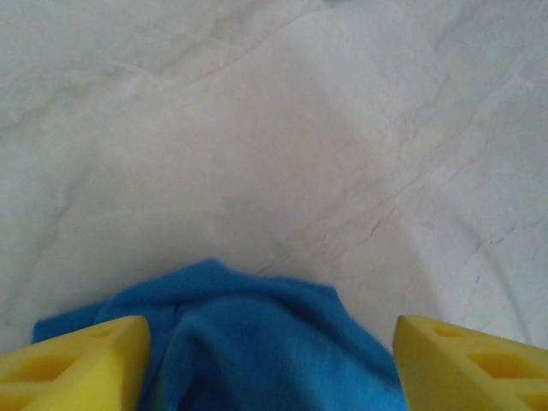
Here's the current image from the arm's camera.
What depth would a depth sensor at the camera report for the surface at (x=384, y=326) in inches?
8.5 inches

Which of these is closer to the viewer: the surface at (x=106, y=80) or the surface at (x=362, y=155)?
the surface at (x=106, y=80)

How much distance separates the camera from the surface at (x=423, y=320) in inches?
3.3 inches

Let me know the depth of the surface at (x=384, y=110). [inches]
8.1 inches

What is the depth value of the surface at (x=324, y=381) in inches?
3.8 inches

Camera distance of the surface at (x=217, y=92) in inches?
6.1 inches

Quick check: how far is the surface at (x=106, y=80) from the surface at (x=423, y=320) in inches?
5.5 inches

